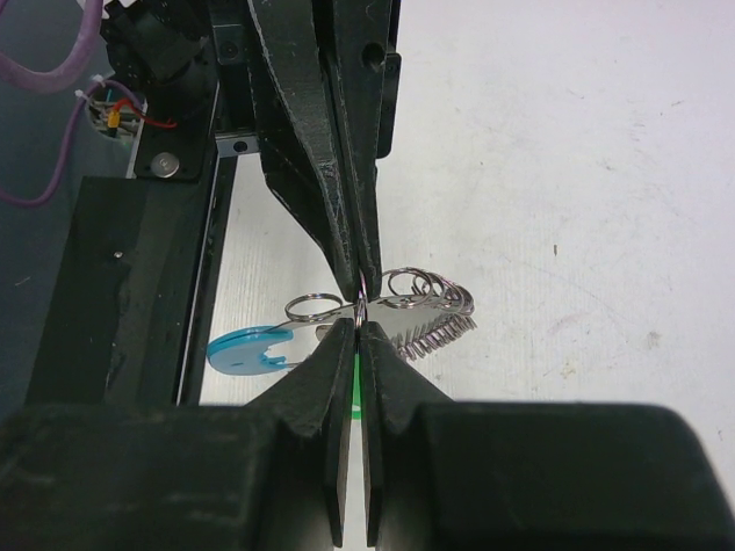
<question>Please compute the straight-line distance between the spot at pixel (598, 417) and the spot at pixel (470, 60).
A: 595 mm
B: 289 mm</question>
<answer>A: 595 mm</answer>
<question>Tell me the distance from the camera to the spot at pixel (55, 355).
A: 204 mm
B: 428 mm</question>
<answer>B: 428 mm</answer>
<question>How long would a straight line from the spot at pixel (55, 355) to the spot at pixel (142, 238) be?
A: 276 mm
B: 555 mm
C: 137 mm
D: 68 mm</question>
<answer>C: 137 mm</answer>
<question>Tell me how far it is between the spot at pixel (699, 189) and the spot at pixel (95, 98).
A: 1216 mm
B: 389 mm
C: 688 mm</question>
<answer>C: 688 mm</answer>
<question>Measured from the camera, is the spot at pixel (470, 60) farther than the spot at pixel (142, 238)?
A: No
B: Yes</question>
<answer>B: Yes</answer>
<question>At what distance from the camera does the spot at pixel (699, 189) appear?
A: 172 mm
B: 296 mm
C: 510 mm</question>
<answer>C: 510 mm</answer>
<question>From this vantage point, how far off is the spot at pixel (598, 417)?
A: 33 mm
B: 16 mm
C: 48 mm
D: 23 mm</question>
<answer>A: 33 mm</answer>
